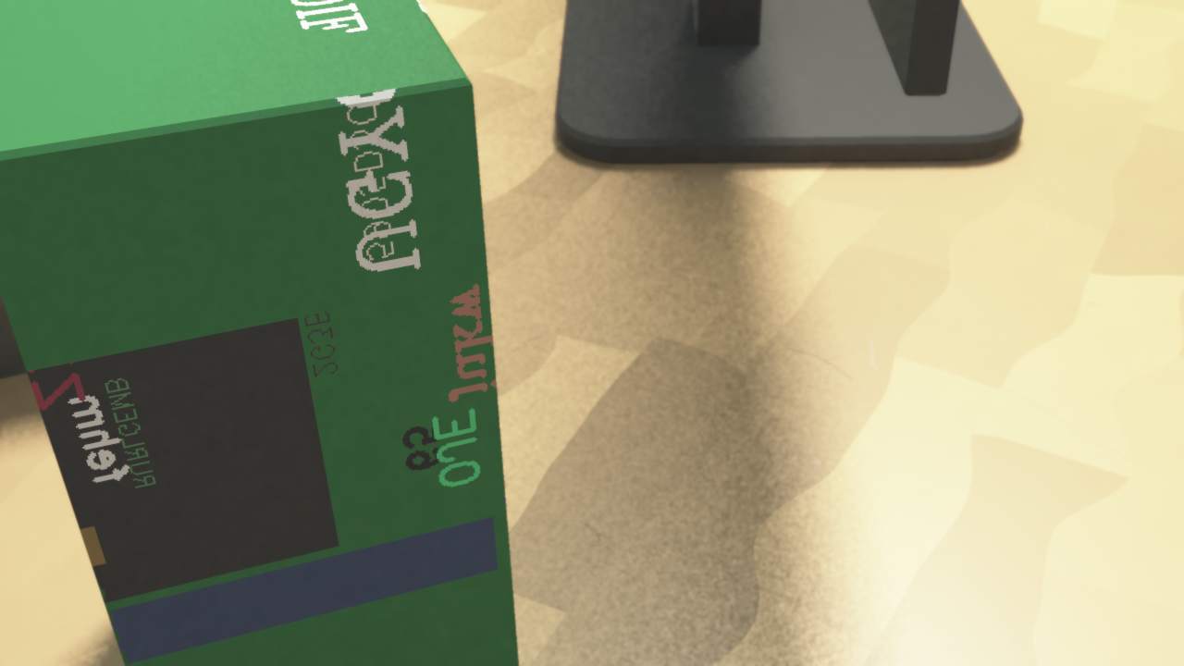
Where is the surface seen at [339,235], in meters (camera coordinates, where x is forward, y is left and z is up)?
(0.175, 0.033, 0.013)

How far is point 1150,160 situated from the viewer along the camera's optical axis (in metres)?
0.465

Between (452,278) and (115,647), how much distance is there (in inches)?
6.23

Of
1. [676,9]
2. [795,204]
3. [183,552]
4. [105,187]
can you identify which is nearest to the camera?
[105,187]

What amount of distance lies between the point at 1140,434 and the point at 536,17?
33.7cm

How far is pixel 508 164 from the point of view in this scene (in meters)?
0.474

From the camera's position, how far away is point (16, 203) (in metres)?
0.158

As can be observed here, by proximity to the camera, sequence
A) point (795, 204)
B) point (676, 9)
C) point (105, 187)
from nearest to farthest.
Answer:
1. point (105, 187)
2. point (795, 204)
3. point (676, 9)

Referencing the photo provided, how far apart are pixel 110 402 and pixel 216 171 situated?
0.120 feet

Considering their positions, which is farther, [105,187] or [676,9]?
[676,9]

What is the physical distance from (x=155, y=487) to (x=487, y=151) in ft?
1.013

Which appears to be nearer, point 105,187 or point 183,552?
point 105,187

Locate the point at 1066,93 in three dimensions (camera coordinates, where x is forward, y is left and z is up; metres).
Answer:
(0.511, -0.183, 0.092)

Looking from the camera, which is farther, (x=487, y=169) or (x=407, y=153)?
(x=487, y=169)

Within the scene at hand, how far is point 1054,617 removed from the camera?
11.57 inches

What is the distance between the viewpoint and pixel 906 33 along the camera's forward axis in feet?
0.834

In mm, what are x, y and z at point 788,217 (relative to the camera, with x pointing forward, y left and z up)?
(439, -65, 38)

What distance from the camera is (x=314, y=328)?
181 mm

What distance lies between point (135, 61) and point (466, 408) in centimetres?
6.7

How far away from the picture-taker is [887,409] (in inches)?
13.98

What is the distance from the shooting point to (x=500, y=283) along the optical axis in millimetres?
410

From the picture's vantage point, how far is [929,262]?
414 millimetres

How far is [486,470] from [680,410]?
0.514 feet
